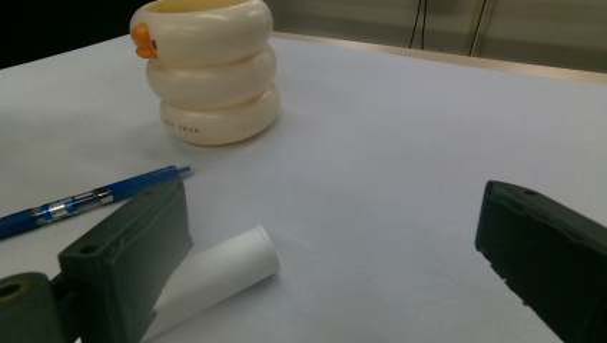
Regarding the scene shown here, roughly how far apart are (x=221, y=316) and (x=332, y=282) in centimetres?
5.4

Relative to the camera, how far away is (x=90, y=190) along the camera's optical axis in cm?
20.2

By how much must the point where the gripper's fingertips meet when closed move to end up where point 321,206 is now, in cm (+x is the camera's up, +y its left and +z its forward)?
(-1.5, -0.3, 8.0)

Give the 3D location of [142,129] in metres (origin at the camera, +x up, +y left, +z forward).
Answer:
(0.038, 0.145, 0.280)

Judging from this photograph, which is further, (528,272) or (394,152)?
(394,152)

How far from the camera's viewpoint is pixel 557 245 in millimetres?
64

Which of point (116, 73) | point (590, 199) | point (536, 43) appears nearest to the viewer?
point (590, 199)

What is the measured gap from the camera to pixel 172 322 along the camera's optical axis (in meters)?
0.13

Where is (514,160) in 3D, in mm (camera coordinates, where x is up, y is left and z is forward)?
(7, -150, 219)

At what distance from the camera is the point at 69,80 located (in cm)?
38.7

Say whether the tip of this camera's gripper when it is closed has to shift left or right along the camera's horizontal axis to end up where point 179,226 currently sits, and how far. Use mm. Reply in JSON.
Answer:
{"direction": "left", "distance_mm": 42}

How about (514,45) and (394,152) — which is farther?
(514,45)

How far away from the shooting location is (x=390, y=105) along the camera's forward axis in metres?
0.29

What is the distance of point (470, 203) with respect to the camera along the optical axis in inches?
7.40

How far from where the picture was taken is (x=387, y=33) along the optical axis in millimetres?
1410

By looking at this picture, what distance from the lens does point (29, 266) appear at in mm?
167

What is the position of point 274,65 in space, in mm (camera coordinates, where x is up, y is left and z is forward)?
(84, 23, 246)

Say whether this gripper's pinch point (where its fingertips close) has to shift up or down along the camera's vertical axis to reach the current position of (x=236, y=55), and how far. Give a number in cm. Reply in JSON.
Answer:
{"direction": "up", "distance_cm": 8.6}

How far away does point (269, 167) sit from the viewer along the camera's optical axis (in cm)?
22.5

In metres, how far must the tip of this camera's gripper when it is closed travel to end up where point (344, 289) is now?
0.06

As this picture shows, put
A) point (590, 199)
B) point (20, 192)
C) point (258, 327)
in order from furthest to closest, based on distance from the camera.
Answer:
point (20, 192) > point (590, 199) > point (258, 327)

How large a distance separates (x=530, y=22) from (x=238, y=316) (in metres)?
1.51

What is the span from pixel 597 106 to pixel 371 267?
0.902 feet

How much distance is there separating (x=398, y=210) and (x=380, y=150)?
0.06 metres

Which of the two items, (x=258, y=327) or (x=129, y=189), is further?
(x=129, y=189)

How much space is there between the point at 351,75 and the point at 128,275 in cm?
33.4

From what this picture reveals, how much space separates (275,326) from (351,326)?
3.3 centimetres
